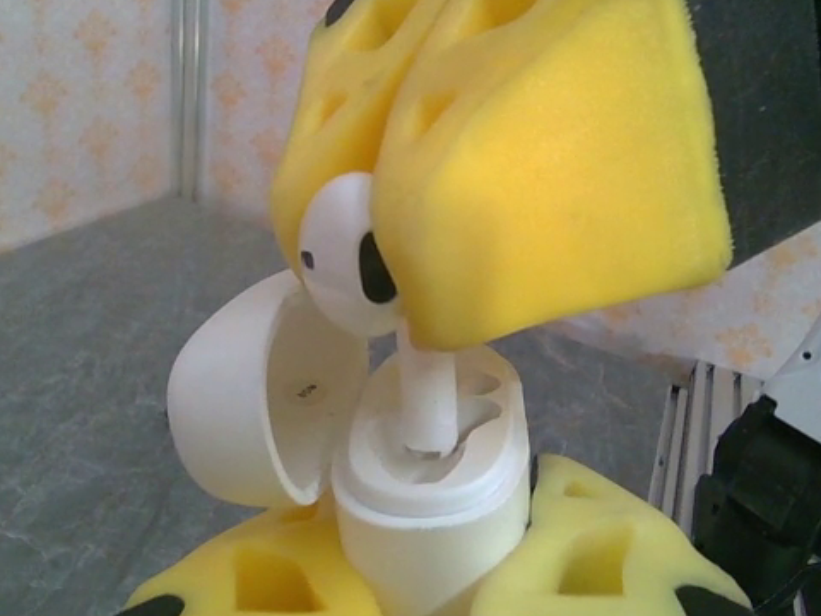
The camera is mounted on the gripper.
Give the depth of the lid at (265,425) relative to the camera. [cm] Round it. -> 6 cm
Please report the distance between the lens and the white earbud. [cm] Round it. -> 6 cm
